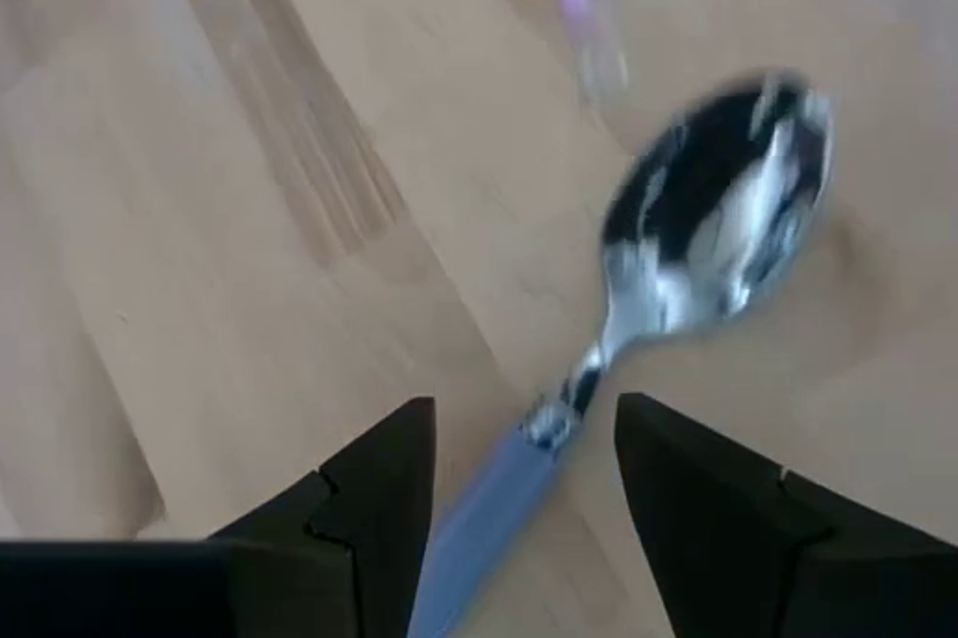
What depth does the camera see the spoon @ 684,238 at? (Unit: inches)
Answer:
About 4.5 inches from the camera.
I'm aiming for the spoon @ 684,238: left or right from here?
Answer:
Looks like right.
